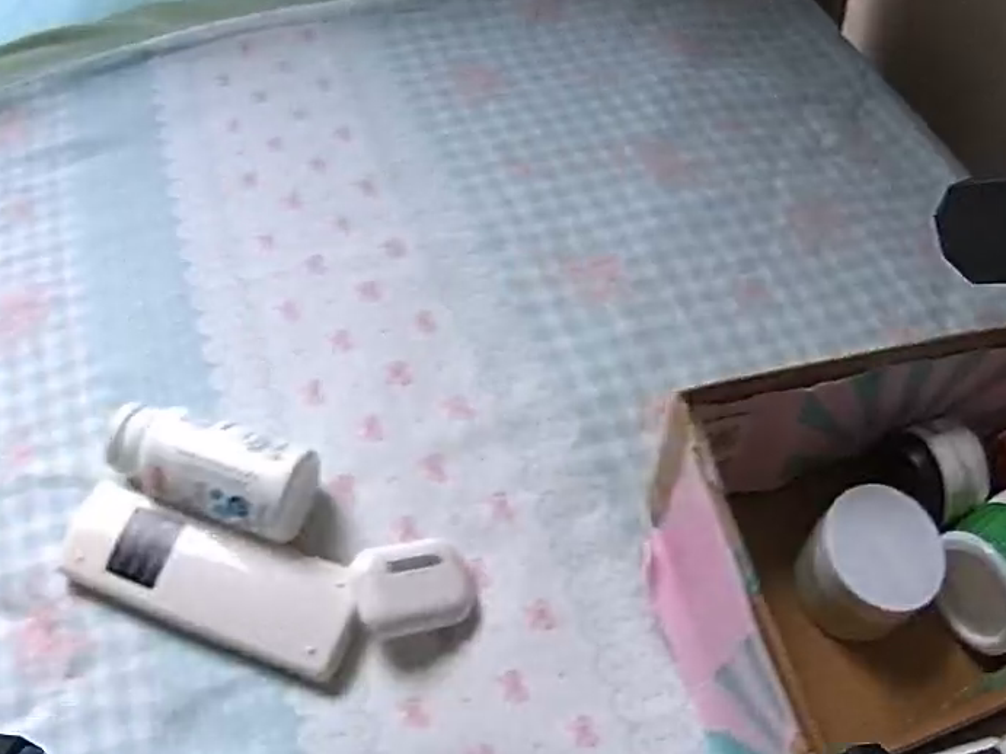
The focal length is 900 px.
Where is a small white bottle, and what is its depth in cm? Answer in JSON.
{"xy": [256, 485], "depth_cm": 42.1}
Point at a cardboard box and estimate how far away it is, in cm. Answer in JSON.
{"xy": [757, 451], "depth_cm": 41.8}
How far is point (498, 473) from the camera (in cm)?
46.8
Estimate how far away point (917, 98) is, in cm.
80.7
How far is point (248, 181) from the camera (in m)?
0.570
